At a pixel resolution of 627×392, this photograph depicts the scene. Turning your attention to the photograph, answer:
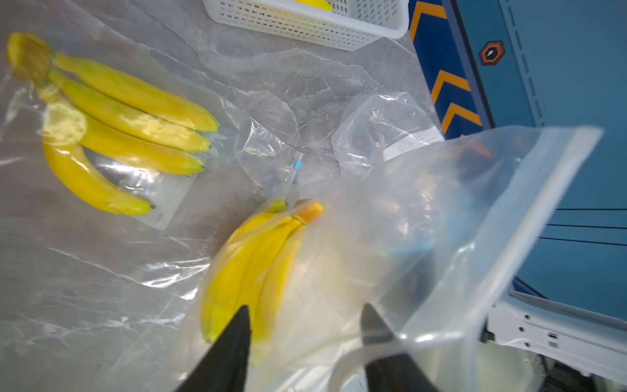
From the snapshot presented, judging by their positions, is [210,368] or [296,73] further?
[296,73]

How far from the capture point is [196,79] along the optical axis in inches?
13.01

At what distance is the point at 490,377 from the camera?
22.67 inches

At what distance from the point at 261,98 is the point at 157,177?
0.195 metres

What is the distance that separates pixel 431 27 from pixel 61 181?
0.761m

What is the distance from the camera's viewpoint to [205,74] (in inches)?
13.25

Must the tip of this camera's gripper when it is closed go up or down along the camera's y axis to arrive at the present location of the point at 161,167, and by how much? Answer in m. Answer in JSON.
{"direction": "up", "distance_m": 0.080}

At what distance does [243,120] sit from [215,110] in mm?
44

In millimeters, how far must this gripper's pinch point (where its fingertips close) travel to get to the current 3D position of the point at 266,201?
278

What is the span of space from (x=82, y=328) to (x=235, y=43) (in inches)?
16.59

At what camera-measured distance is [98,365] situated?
0.883 feet

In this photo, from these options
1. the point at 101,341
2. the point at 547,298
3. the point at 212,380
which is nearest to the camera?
the point at 212,380

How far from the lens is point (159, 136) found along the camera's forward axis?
0.281 meters

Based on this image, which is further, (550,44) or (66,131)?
(550,44)

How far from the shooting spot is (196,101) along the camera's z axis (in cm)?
32.9

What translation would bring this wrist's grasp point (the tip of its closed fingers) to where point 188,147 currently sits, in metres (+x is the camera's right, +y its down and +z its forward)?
(-0.155, -0.105, 0.192)

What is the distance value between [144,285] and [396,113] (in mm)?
423

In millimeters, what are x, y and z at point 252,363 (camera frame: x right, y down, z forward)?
(-58, 173, 237)

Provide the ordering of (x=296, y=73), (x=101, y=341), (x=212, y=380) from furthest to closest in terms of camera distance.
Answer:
(x=296, y=73) → (x=101, y=341) → (x=212, y=380)

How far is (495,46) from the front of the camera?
45.8 centimetres

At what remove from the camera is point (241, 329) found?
0.078 m

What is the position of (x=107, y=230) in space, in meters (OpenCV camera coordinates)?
(-0.254, 0.045, 0.281)

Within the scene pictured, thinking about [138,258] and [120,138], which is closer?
[120,138]

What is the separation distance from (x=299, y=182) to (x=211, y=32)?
0.259 m

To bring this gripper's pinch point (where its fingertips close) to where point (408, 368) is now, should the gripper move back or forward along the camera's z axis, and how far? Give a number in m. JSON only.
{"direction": "back", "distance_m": 0.033}

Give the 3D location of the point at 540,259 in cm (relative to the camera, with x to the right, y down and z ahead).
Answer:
(58.2, 15.6, 54.6)

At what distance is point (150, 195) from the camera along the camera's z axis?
30.1 cm
